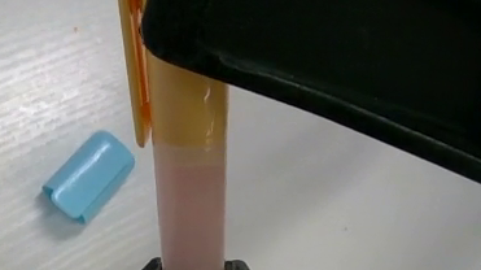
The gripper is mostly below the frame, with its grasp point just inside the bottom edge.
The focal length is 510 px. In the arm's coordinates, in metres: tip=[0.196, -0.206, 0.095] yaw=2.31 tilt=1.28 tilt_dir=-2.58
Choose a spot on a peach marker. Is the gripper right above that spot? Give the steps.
Peach marker: at (184, 173)
Going straight down, the gripper lands at: (197, 267)
Offset right in the picture ≈ -0.029 m
Offset up in the picture ≈ 0.004 m
Picture right, in the arm's axes = (cos(yaw), sin(yaw)) = (cos(2.31), sin(2.31)) = (-0.674, 0.739)
Picture up, in the arm's axes = (-sin(yaw), cos(yaw)) = (-0.739, -0.674)
Move = offset right × picture right + offset up × picture up = -0.029 × (-0.674, 0.739) + 0.004 × (-0.739, -0.674) = (0.017, -0.024) m
New position = tip + move = (0.196, -0.206) + (0.017, -0.024) = (0.213, -0.230) m
Distance to move = √(0.017² + (-0.024)²) = 0.029 m
Lined up (within 0.02 m)? 0.029 ≥ 0.02, so no
